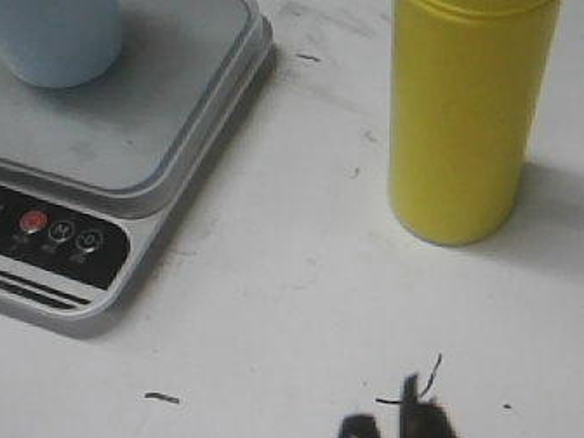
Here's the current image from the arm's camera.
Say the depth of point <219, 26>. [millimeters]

~450 mm

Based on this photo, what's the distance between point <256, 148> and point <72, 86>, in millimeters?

~93 mm

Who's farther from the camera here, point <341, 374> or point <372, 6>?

point <372, 6>

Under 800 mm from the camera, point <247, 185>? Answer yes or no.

yes

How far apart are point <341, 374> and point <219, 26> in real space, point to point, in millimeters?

~192 mm

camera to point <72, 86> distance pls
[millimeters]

~427 mm

